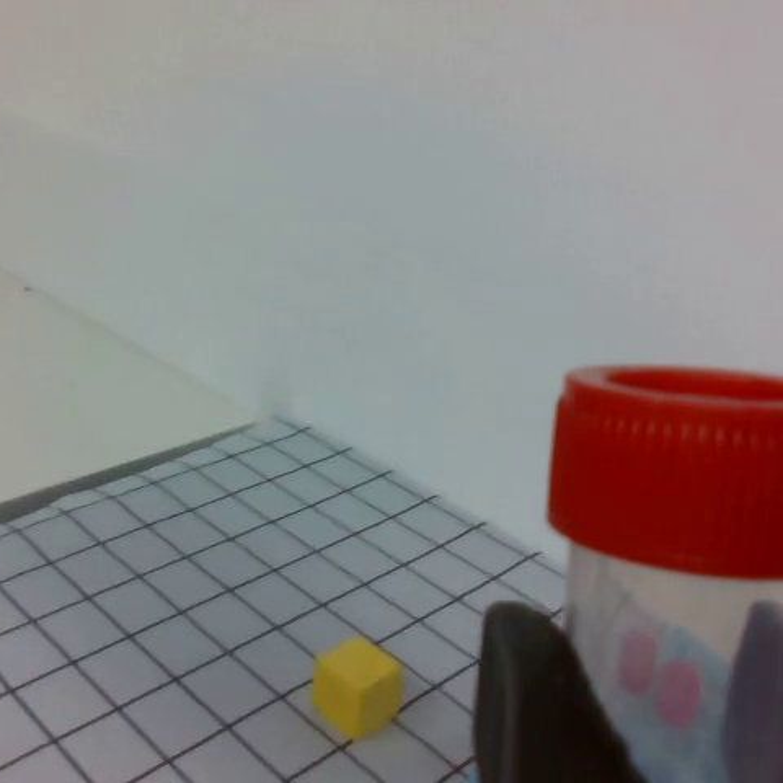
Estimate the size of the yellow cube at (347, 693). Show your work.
Real size ≈ 5.3 cm
Endpoints: (319, 713), (399, 659)
Size in the image = √((399 - 319)² + (713 - 659)²) = 97 px
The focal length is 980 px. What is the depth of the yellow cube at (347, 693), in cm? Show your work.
Depth = focal length · real size / size in the image = 980 · 5.3 / 97 = 53.5 cm
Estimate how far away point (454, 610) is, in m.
0.637
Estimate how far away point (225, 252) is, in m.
0.866
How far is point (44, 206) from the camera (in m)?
1.057
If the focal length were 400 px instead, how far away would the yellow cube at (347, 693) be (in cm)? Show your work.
Depth = focal length · real size / size in the image = 400 · 5.3 / 97 = 21.9 cm
